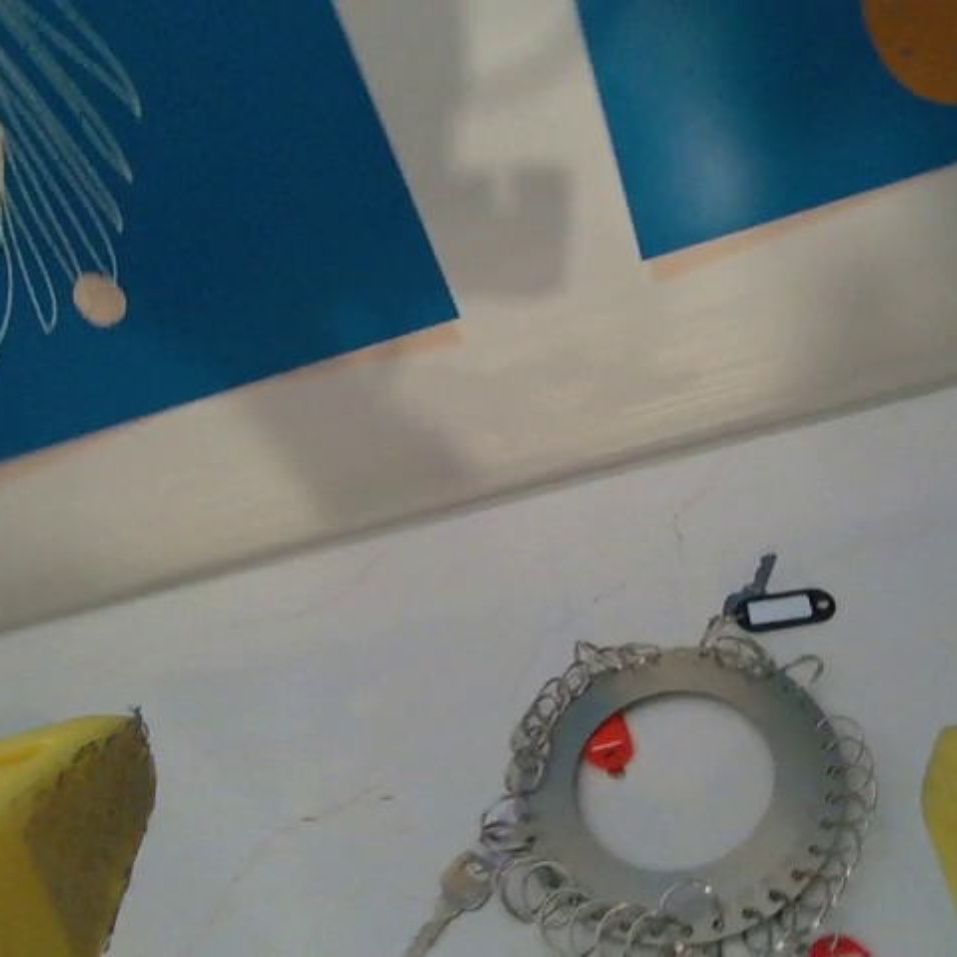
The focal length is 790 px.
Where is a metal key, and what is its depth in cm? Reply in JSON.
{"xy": [465, 878], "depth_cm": 32.7}
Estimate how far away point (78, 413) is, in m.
0.56
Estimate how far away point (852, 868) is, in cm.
28.1
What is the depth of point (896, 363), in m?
0.52
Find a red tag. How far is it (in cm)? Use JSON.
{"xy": [607, 748], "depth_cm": 35.5}
